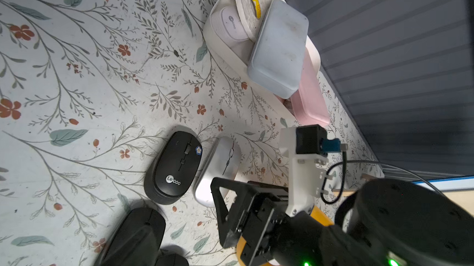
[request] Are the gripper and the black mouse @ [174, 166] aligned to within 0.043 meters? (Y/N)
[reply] N
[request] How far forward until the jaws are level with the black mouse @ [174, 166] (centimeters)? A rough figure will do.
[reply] 13
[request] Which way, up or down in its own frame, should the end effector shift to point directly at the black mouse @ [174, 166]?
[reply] down
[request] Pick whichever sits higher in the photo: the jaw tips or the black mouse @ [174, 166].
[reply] the black mouse @ [174, 166]
